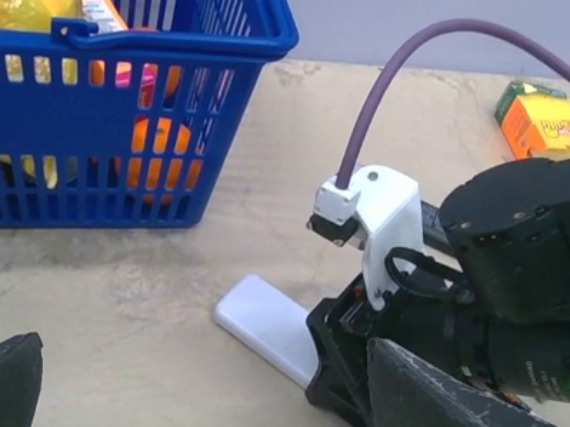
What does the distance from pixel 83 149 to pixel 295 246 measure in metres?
0.212

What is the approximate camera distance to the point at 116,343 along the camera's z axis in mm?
406

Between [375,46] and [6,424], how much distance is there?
0.707 metres

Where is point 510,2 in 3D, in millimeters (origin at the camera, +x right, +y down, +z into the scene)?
(283, -265, 748)

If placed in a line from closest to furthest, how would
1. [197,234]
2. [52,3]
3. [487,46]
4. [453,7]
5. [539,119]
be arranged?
[52,3] < [197,234] < [539,119] < [453,7] < [487,46]

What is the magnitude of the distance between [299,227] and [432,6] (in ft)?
1.214

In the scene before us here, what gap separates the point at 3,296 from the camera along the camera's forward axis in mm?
407

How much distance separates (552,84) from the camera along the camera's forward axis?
2.773ft

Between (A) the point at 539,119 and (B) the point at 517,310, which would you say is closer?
(B) the point at 517,310

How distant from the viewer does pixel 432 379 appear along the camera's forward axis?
0.362ft

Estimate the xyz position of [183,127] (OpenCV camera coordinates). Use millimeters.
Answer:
(-75, -63, 411)

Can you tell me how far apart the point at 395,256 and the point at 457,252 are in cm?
6.8

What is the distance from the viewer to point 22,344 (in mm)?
127

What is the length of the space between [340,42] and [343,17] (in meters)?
0.033

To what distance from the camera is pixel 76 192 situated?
0.422 m

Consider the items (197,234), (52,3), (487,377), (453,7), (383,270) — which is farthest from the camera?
(453,7)

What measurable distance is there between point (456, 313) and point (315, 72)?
1.579 feet

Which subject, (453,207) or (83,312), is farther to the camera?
(83,312)

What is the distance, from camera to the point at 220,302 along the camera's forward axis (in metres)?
0.437

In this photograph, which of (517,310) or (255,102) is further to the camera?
(255,102)

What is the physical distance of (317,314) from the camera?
322mm

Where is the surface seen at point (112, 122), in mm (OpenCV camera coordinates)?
(-118, -62, 376)

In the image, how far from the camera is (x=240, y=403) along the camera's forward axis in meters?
0.400
